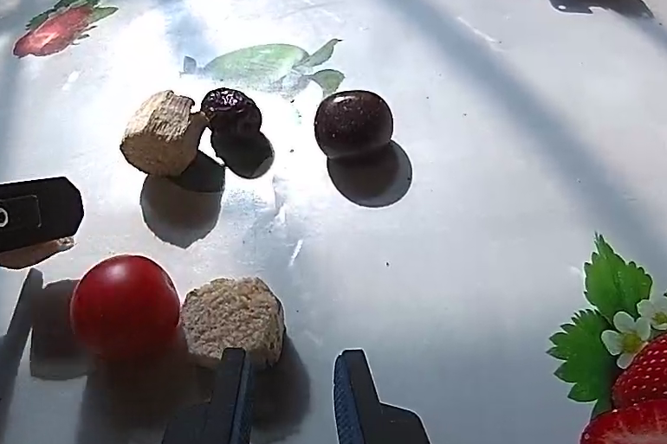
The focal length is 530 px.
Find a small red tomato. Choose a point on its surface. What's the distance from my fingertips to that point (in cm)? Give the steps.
Where the fingertips would meet: at (290, 371), depth: about 12.9 cm
Small red tomato: at (123, 309), depth: about 13.6 cm
Forward = object depth - fingertip depth = 13.6 - 12.9 = 0.7 cm
Right of the fingertips: about -4.5 cm
Down from the fingertips: about -1.4 cm
Distance = sqrt(forward^2 + right^2 + down^2) = sqrt(0.7^2 + (-4.5)^2 + (-1.4)^2) = 4.8 cm
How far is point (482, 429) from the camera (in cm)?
11.9
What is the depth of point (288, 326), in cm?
14.8
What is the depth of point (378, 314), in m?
0.145
